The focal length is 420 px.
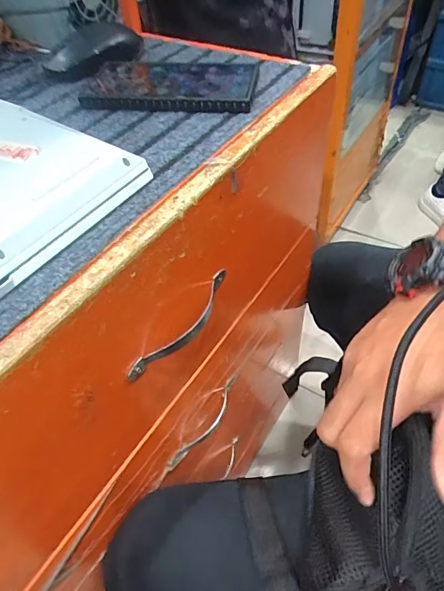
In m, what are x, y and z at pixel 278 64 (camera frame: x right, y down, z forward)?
(0.060, -0.249, 0.447)

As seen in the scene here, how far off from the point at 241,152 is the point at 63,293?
18.8 cm

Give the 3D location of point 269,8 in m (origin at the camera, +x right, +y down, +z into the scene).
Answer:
(0.083, -0.503, 0.729)

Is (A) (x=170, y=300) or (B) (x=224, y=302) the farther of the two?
(B) (x=224, y=302)

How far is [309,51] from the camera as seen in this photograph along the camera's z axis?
893 millimetres

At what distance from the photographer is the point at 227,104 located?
1.238 ft

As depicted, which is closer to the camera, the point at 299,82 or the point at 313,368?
the point at 299,82

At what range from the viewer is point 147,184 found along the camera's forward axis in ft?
1.03

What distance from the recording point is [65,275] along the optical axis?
0.851ft

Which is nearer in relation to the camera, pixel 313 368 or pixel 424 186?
pixel 313 368

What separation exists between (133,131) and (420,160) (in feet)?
5.16

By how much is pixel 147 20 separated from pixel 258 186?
400 millimetres

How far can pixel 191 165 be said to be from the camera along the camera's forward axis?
0.33 meters

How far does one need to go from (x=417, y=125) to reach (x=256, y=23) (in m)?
1.41

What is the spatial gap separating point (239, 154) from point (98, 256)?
149 millimetres

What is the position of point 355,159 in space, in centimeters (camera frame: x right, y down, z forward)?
(40.2, -41.0, 125.6)

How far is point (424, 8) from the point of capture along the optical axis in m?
1.92

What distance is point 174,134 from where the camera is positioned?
362 mm

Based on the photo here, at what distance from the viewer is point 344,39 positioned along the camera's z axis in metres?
0.87

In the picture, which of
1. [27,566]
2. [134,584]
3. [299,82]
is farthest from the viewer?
[299,82]

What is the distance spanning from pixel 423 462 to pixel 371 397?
5.0cm

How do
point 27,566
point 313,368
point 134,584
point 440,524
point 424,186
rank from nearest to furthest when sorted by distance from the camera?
point 440,524 < point 27,566 < point 134,584 < point 313,368 < point 424,186

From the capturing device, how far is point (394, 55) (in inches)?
55.16
